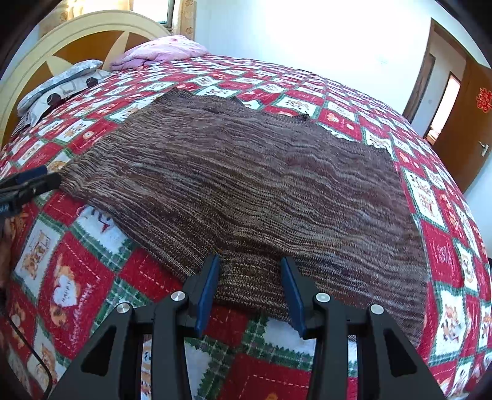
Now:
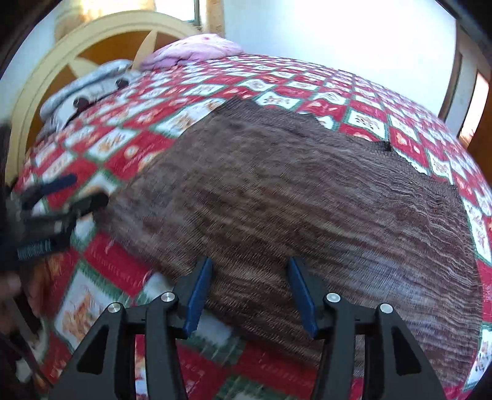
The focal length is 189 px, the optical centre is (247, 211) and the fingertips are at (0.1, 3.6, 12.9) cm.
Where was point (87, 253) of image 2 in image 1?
[45, 206]
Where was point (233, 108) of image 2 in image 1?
[170, 97]
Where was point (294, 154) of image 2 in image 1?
[204, 123]
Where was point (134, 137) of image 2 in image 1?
[92, 125]
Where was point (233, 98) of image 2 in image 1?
[173, 90]
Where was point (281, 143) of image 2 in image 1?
[196, 117]
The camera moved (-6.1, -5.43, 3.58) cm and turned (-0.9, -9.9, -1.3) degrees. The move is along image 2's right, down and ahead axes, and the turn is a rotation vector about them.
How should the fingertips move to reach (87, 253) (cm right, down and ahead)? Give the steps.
In image 1: (45, 206)
Lens distortion: too large to triangulate
Estimated depth: about 12.2 cm
Right of the camera: about -14.4 cm
Down from the camera: about 3.8 cm
From the fingertips = (right, down, depth) - fingertips = (-14.4, 3.8, 12.2) - (0.1, 3.6, 12.9) = (-14.5, 0.2, -0.7) cm
Between the fingers? no
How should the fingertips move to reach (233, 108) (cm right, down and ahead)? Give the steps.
In image 1: (170, 97)
Lens distortion: too large to triangulate
Estimated depth: about 24.4 cm
Right of the camera: about -2.0 cm
Down from the camera: about -14.9 cm
From the fingertips = (right, down, depth) - fingertips = (-2.0, -14.9, 24.4) - (0.1, 3.6, 12.9) = (-2.1, -18.5, 11.5) cm
Between the fingers? no
